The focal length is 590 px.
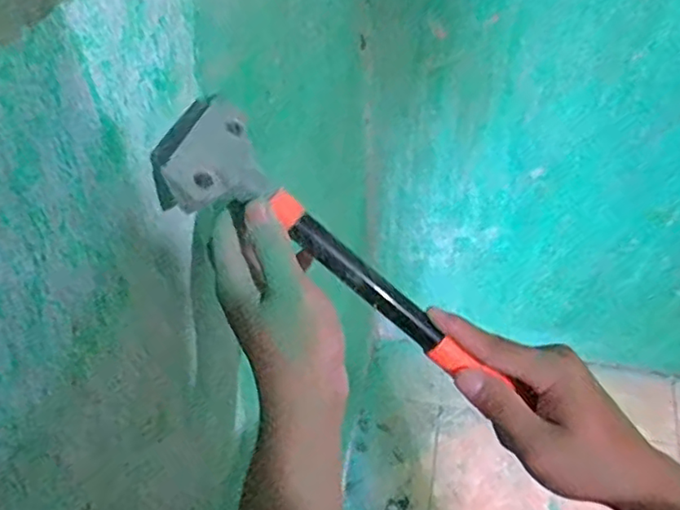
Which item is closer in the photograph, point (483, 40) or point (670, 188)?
point (483, 40)

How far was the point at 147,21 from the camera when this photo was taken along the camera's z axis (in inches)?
11.95

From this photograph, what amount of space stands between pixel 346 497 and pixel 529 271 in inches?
28.24

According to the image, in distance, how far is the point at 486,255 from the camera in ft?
4.240

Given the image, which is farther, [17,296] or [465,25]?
[465,25]

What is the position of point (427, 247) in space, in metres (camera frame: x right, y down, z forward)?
(0.194, -0.017, 1.311)

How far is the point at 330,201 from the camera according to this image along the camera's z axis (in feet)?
3.732

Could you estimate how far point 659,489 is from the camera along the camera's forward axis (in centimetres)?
34.8

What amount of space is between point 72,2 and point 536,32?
0.759m

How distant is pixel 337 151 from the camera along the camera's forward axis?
41.41 inches

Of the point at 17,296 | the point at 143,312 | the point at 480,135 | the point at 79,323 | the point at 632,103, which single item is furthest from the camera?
the point at 480,135

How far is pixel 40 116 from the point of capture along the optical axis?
23.2 cm

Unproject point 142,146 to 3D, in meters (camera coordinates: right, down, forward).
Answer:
(-0.106, -0.058, 0.315)

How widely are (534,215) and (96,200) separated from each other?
3.308ft

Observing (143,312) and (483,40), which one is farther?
(483,40)

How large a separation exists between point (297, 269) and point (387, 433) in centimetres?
128.2

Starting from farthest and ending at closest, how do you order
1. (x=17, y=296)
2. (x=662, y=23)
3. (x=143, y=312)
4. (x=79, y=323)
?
1. (x=662, y=23)
2. (x=143, y=312)
3. (x=79, y=323)
4. (x=17, y=296)

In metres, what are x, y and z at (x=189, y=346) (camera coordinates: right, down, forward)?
(-0.105, 0.064, 0.410)

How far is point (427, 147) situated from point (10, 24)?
2.924ft

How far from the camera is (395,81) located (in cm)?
94.3

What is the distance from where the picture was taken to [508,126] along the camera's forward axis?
100.7cm

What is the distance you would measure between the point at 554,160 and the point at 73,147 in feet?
3.033

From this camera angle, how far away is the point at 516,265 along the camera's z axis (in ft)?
4.305
